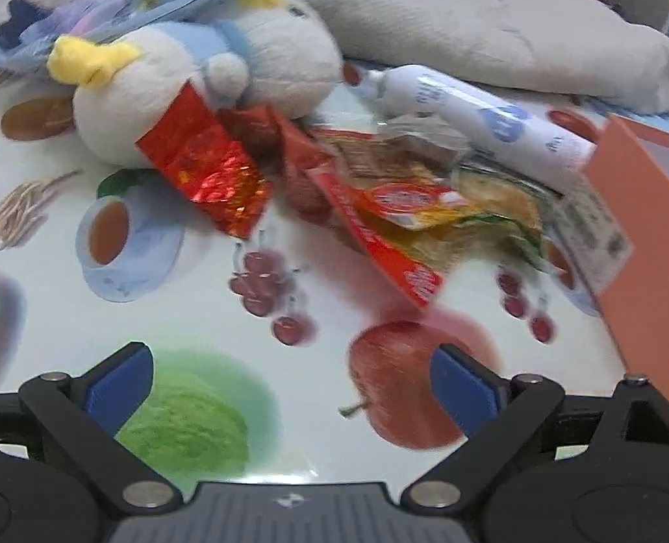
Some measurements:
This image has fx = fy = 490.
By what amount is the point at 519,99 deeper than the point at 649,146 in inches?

Around 7.7 in.

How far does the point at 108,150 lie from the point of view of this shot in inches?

Around 10.8 in.

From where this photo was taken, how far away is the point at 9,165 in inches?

Around 11.3 in.

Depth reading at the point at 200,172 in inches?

Around 11.2 in.

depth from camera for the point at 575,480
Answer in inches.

Around 2.4 in.

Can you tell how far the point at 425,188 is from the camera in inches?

Around 13.9 in.

